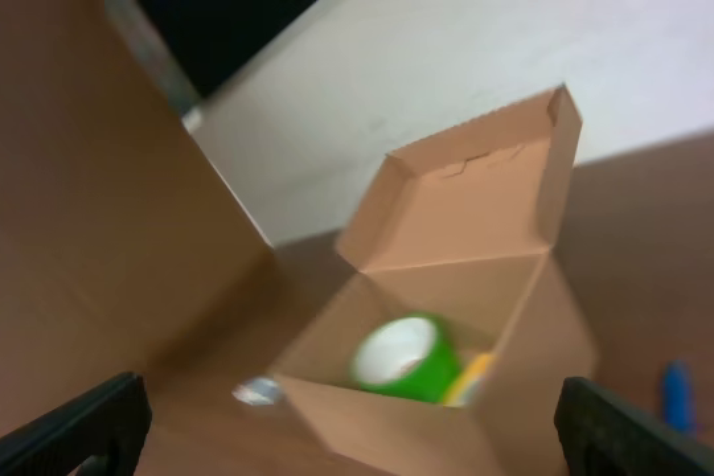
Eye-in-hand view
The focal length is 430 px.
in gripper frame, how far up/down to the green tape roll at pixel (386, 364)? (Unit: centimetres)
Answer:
down by 20.8 centimetres
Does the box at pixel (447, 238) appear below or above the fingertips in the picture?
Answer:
above
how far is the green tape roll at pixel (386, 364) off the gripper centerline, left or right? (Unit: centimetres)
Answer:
right by 2.9 centimetres
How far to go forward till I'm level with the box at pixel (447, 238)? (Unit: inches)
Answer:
about 10.8 inches
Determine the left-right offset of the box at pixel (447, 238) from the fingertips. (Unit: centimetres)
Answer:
right by 8.1 centimetres
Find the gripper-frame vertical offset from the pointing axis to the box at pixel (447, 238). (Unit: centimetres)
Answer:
down by 8.9 centimetres
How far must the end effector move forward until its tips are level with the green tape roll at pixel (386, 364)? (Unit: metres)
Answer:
about 0.249 metres
